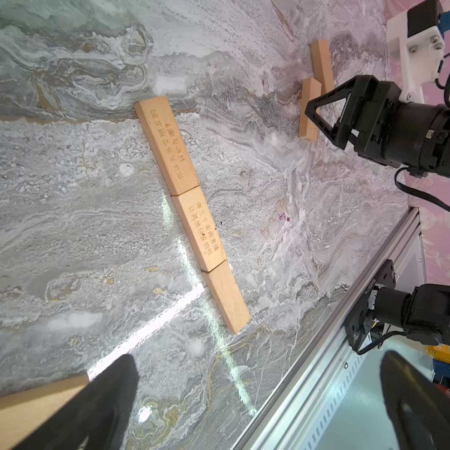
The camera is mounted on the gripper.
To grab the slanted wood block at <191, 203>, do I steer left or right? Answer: Pretty sure it's left.
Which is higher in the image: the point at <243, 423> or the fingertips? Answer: The fingertips are higher in the image.
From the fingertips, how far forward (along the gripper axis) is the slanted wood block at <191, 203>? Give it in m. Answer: About 0.149 m.
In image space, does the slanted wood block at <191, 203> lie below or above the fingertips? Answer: In the image, the slanted wood block at <191, 203> is above the fingertips.
